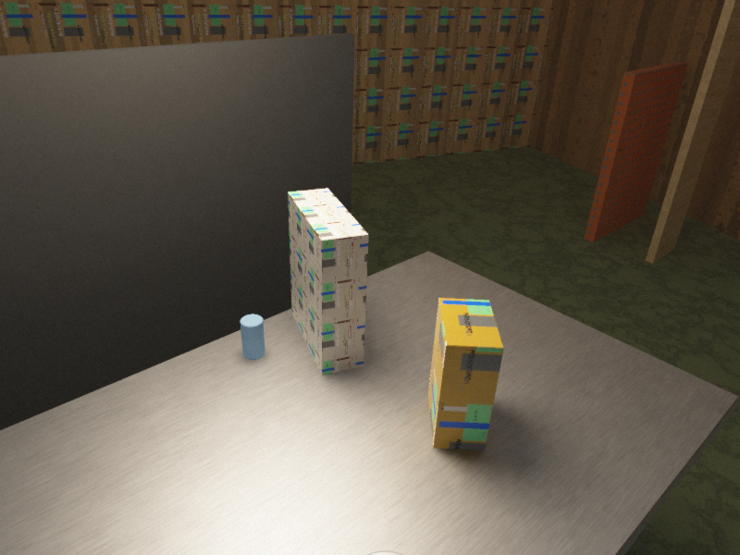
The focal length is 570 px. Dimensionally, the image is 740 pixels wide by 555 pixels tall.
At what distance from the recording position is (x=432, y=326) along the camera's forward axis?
3.047ft

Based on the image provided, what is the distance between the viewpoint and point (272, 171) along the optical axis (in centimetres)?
114.0

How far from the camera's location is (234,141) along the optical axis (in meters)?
1.056

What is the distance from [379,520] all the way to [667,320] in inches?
75.17

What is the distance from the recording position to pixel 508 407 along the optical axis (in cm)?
76.7

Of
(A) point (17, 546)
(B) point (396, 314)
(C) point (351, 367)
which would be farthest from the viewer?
(B) point (396, 314)

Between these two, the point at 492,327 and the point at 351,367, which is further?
the point at 351,367

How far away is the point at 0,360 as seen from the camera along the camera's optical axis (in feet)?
3.004

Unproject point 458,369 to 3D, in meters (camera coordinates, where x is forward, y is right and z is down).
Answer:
(0.638, 0.098, 0.102)

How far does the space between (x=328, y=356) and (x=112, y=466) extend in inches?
11.66

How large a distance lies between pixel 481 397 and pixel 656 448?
24.6 cm

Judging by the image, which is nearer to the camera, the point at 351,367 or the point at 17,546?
the point at 17,546

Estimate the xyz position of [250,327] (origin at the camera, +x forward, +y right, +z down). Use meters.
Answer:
(0.807, -0.169, 0.071)

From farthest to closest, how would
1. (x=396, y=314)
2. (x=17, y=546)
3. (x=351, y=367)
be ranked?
(x=396, y=314) → (x=351, y=367) → (x=17, y=546)

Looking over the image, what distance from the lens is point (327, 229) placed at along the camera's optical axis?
733 mm

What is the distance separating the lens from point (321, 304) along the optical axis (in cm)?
75.4

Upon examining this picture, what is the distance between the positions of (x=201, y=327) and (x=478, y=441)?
67.9 centimetres

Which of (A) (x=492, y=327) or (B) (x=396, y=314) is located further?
(B) (x=396, y=314)

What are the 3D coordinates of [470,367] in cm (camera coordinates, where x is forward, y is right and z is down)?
(63.7, 11.1, 10.0)

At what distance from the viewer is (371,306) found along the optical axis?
3.202 ft

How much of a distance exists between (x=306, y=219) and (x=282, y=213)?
0.450 m

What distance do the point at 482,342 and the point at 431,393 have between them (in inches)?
5.73

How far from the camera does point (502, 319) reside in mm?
956
